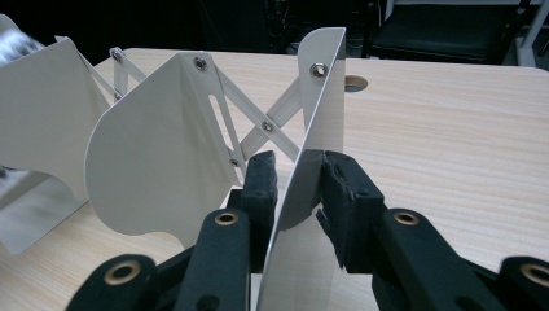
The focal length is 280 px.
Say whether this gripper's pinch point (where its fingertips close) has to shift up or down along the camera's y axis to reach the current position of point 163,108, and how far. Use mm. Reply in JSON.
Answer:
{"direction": "up", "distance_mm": 35}

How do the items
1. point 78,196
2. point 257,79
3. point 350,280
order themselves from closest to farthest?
point 350,280 → point 78,196 → point 257,79

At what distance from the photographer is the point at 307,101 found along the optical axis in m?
0.168

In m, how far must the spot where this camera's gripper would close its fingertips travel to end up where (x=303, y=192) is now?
0.027

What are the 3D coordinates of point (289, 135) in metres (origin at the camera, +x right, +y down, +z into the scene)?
(0.019, -0.024, 0.347)

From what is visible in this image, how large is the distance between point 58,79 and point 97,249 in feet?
0.516

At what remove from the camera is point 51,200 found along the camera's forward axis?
1.054ft

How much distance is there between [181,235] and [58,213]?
20.3 cm

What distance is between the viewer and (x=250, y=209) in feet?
0.244

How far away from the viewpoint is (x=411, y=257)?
2.18 inches

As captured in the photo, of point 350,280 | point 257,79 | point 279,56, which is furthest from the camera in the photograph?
point 279,56

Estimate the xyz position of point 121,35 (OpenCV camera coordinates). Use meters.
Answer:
(-0.812, -0.634, 1.484)

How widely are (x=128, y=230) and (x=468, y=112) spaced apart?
37.3 centimetres

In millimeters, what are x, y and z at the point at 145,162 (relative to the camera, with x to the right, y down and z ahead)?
(-75, 4, 164)

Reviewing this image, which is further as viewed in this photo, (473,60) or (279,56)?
(473,60)

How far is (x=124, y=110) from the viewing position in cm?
14.1

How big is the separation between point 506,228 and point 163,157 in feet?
0.879

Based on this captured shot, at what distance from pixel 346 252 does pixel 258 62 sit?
1.566ft

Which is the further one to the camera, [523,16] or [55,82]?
[523,16]

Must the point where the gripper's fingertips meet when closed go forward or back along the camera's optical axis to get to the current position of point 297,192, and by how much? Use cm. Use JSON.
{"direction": "back", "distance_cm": 3.3}

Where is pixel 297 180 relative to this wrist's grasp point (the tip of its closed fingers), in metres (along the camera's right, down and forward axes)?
(-0.002, 0.001, -0.034)

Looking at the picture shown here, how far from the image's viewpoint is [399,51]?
3.203 ft

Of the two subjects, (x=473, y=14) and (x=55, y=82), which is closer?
(x=55, y=82)

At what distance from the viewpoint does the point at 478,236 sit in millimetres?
224

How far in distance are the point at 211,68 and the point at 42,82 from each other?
16.5 centimetres

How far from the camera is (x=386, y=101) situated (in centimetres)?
37.3

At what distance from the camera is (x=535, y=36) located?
150.8cm
